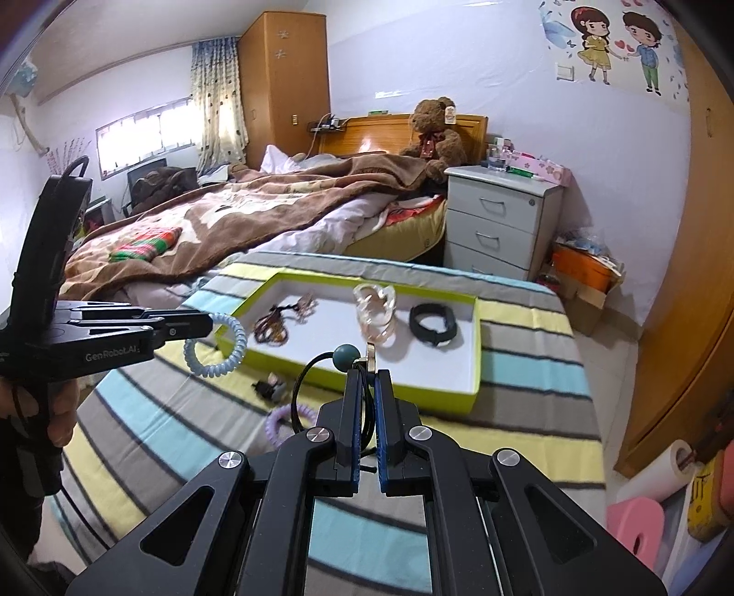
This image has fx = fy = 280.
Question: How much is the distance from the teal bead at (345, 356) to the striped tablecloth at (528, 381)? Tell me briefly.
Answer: Just about 224 millimetres.

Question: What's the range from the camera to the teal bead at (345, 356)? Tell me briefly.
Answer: The depth is 131 millimetres.

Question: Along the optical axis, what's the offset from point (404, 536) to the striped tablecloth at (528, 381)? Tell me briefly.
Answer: It's 105 millimetres deeper.

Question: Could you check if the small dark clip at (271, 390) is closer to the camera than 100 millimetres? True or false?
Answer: false

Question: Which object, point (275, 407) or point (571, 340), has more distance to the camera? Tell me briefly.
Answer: I think point (571, 340).

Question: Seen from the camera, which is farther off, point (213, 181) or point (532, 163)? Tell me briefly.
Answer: The more distant is point (213, 181).

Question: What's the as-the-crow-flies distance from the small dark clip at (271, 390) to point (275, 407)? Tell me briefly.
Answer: I'd say 17 millimetres.

